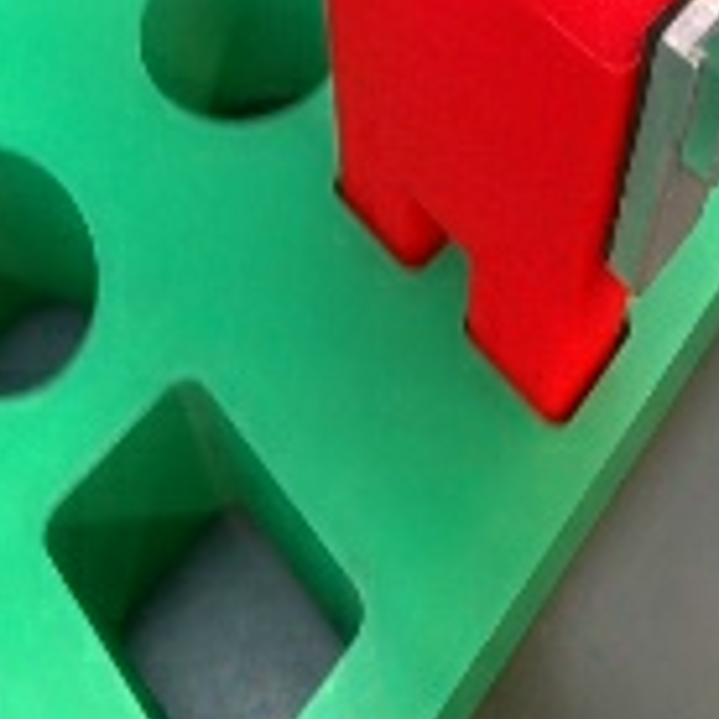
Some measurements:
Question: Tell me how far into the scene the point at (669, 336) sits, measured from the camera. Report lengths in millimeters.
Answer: 167mm

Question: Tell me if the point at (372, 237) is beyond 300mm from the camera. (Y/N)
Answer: N

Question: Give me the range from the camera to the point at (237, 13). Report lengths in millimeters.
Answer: 237mm

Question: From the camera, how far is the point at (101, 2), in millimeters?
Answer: 209mm

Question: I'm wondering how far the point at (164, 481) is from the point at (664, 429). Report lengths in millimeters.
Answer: 125mm

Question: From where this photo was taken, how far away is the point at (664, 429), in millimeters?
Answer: 211mm

